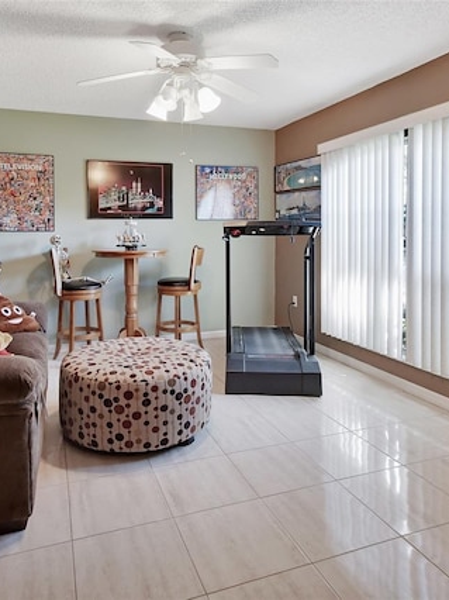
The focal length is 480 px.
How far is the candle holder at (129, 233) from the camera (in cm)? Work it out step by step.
Edge pixels: (130, 217), (130, 249)
True size ≈ 33.0 cm
Apparent size = 249 − 217 = 32 px
Distance from the camera = focal length × true size ÷ apparent size = 480 × 33.0 ÷ 32 = 495.0 cm
